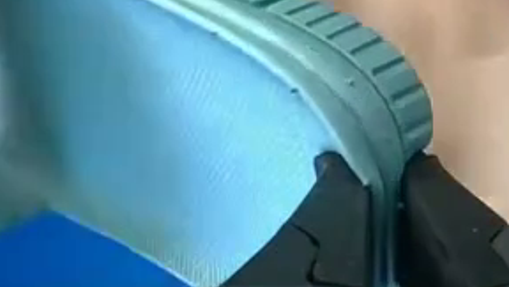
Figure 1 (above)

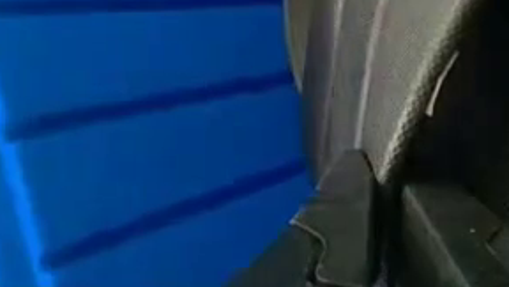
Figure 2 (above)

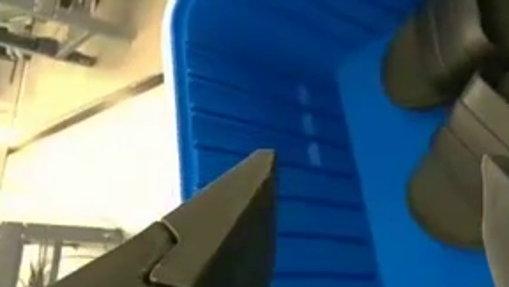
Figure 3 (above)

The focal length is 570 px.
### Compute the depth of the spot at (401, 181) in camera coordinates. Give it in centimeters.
51.1cm

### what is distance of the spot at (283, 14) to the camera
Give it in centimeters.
54.2cm

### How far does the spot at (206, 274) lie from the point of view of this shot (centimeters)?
6.7cm

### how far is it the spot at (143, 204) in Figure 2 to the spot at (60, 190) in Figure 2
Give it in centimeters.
2.2cm

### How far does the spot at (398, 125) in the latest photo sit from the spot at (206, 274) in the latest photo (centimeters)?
48.0cm

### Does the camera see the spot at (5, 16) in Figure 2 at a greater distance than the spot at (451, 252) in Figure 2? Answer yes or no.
yes

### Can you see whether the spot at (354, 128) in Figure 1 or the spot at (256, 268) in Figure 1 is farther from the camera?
the spot at (354, 128) in Figure 1

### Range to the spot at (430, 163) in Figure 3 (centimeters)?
44.7cm

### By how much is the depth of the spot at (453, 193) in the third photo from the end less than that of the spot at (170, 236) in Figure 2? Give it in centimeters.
7.9cm

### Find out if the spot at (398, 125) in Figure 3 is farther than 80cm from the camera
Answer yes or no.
no

